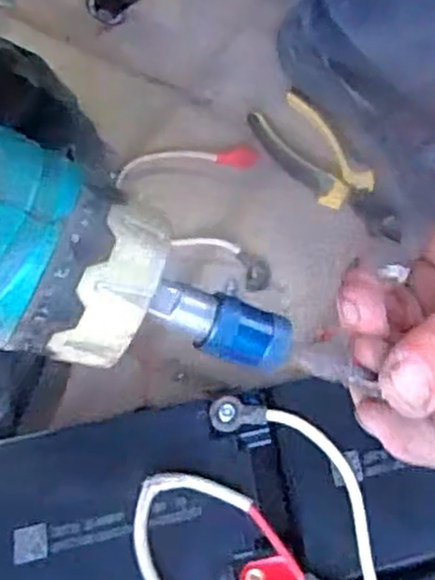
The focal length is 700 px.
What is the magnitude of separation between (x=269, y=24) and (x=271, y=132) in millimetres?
123

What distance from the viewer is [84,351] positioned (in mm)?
182

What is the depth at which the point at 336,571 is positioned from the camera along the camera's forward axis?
0.34 meters

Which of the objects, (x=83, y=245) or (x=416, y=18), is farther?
(x=416, y=18)

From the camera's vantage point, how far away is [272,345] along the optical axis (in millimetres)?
202

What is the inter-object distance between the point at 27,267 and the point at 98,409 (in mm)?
338

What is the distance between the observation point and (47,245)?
0.17m

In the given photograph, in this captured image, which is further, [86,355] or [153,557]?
[153,557]

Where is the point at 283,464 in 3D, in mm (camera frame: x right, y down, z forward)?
(35, 86, 368)

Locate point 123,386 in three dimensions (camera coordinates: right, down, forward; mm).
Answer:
(-62, 62, 495)

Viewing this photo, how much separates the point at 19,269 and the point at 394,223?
38.6cm

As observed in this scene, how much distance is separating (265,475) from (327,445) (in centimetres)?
3.5

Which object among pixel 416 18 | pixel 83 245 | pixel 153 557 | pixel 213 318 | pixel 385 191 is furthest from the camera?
pixel 385 191

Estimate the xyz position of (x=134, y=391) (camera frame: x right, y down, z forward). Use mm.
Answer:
(-54, 65, 493)

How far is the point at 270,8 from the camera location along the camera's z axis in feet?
1.99

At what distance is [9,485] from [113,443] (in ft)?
0.17

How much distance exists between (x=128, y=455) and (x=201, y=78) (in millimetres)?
342

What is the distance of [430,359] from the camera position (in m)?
0.21

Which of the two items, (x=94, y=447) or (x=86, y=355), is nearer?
(x=86, y=355)

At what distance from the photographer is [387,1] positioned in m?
0.33

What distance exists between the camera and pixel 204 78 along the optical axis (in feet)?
1.94

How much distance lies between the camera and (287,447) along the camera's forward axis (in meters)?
0.37

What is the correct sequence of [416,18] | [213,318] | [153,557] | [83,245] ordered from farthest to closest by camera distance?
1. [153,557]
2. [416,18]
3. [213,318]
4. [83,245]
